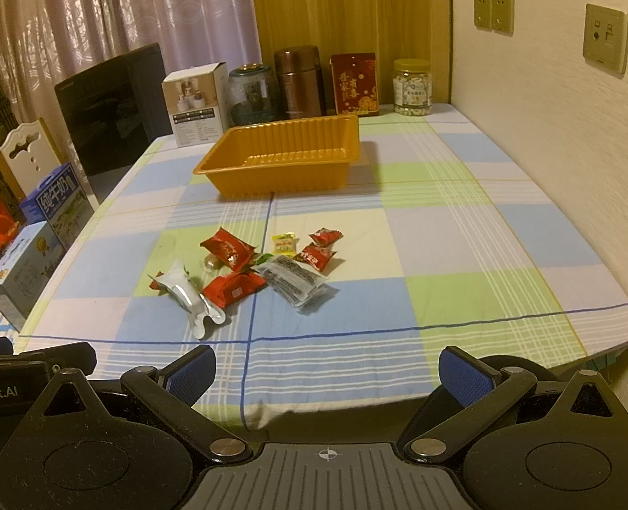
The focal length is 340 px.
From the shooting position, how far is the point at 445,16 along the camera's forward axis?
2.289 ft

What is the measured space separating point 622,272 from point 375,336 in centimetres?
35.1

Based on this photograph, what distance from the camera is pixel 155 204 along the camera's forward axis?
0.60 meters

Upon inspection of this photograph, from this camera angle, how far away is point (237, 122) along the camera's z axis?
80.4 cm

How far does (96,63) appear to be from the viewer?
54.30 inches

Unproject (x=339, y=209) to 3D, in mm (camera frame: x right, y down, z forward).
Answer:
(38, -69, 511)

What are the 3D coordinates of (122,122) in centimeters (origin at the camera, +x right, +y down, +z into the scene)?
(-62.6, -43.3, 93.2)

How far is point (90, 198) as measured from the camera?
1064mm

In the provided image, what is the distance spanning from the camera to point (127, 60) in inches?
31.64

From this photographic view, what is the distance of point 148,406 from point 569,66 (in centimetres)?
59.8

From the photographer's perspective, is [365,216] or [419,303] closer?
[419,303]

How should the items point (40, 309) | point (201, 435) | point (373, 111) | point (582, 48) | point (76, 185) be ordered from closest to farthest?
point (201, 435), point (582, 48), point (40, 309), point (373, 111), point (76, 185)

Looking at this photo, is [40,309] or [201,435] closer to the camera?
[201,435]

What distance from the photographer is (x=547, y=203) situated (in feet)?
1.53

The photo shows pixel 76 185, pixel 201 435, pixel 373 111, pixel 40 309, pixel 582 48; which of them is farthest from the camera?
pixel 76 185

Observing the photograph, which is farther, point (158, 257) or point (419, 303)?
point (158, 257)

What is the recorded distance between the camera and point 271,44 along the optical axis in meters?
0.76

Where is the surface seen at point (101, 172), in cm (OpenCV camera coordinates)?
(-77.1, -30.4, 104.2)

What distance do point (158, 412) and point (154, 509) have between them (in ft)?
0.10

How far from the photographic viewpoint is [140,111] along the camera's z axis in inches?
36.01

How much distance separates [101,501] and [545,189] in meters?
0.66

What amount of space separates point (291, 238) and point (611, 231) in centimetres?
44.8

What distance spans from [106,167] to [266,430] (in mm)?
1122
